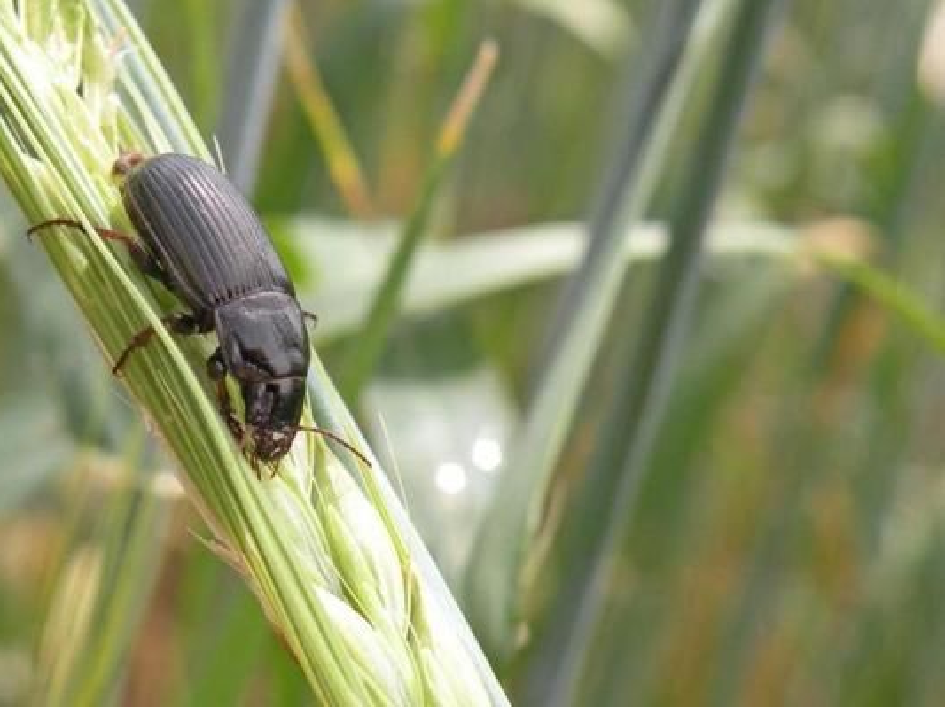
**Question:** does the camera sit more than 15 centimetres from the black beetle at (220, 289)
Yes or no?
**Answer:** no

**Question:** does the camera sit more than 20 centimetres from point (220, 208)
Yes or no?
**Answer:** no

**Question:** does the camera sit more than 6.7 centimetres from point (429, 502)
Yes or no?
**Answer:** yes

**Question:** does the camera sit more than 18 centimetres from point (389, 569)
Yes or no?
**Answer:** no

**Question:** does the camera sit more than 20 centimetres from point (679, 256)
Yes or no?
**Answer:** no

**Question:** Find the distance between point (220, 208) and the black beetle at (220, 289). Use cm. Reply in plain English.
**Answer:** As the crow flies, point (220, 208) to the black beetle at (220, 289) is 0.4 centimetres.

